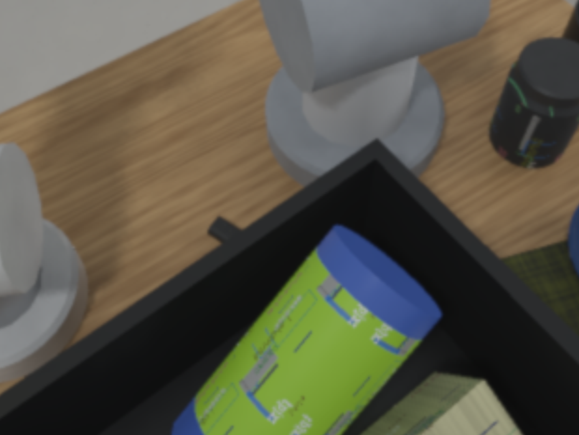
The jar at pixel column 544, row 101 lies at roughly 0.499m from the camera.
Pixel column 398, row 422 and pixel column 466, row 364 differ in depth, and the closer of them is pixel column 398, row 422.
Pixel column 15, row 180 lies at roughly 0.421m from the camera.
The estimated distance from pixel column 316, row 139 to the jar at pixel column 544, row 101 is 0.167m.
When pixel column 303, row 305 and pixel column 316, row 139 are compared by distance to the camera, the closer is pixel column 303, row 305.
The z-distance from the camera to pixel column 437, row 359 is 0.503m.
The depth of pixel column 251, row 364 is 0.369m.
